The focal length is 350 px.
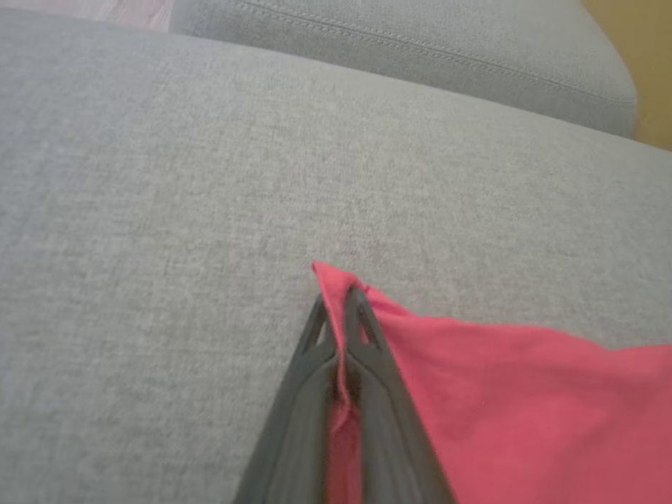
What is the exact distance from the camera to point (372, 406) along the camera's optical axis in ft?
0.216

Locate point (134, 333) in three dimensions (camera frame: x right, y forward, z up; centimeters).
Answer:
(-5.6, 9.6, -2.3)

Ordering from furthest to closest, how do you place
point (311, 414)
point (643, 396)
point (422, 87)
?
point (422, 87) → point (643, 396) → point (311, 414)

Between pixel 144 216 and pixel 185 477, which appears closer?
pixel 185 477

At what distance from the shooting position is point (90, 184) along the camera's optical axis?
121 mm

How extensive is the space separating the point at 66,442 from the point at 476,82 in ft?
1.347

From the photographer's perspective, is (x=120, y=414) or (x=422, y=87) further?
(x=422, y=87)

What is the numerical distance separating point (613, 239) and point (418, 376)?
134 mm

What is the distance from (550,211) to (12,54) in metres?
0.259

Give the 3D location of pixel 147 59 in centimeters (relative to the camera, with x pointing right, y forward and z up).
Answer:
(-9.1, 17.1, 9.3)

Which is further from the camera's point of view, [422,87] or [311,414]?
[422,87]

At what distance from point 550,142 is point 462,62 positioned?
183 mm

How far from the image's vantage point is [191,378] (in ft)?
0.305

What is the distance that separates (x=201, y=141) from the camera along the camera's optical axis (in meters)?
0.144

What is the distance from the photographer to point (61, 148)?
5.03 inches

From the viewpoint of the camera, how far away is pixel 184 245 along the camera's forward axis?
0.115 metres

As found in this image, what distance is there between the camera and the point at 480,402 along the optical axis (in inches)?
4.16

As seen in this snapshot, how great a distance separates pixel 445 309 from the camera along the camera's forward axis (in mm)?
121

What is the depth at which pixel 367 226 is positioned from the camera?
0.444 ft

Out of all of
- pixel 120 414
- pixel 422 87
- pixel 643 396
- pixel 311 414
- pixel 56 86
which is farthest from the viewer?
pixel 422 87

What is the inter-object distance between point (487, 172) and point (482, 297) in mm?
76

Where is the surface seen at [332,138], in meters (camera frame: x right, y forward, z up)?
(-0.002, 0.163, 0.052)

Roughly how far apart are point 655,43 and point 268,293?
643 mm
